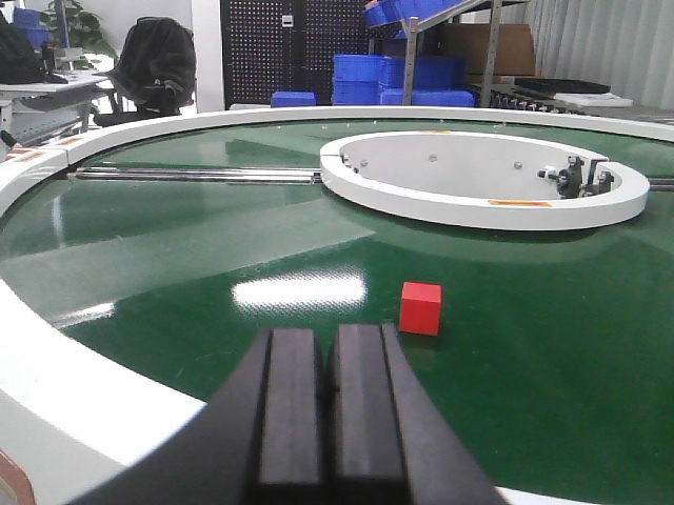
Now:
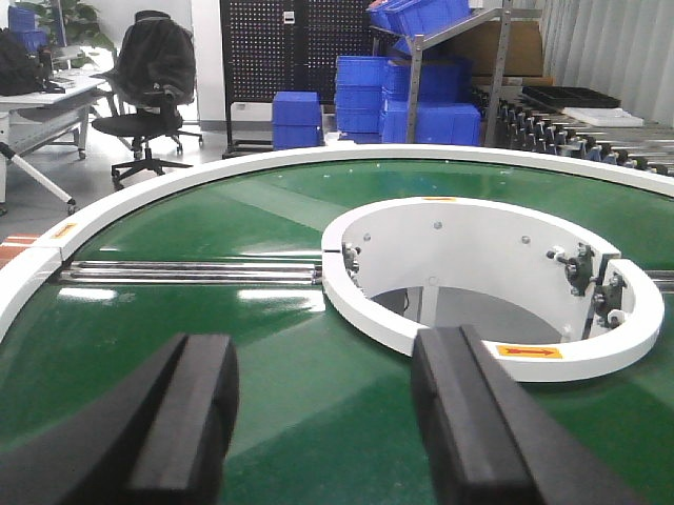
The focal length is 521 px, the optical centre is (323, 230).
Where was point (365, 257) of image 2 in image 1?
hidden
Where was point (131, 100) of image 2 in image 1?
[131, 96]
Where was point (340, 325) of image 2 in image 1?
[340, 204]
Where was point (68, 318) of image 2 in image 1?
[75, 196]
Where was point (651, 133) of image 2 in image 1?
[640, 110]
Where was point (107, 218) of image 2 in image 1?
[111, 141]
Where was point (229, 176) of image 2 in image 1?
[229, 124]
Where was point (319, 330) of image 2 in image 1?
[319, 207]
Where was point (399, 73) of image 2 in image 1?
[395, 65]
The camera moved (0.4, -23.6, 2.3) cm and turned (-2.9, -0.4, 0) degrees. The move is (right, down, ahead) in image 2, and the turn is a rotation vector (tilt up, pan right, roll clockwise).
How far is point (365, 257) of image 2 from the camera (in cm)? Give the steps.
Match in image 1: hidden, so can't triangulate
Depth by eye ≈ 117.4 cm
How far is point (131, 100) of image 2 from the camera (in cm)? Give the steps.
Match in image 1: (131, 96)
Lens distortion: small
Without the rotation = (131, 96) rotated by (2.9, 0.4, 0) degrees = (132, 68)
Disparity in y = 68 − 100 = -32 px
Pixels from centre = 68 − 230 = -162 px
Depth = (focal length × move down − pixels from centre × move ahead) / disparity = (521 × (-23.6) − (-162) × 2.3) / (-32) = (-12295.6 − (-372.6)) / (-32) = -11923 / (-32) = 372.6 cm
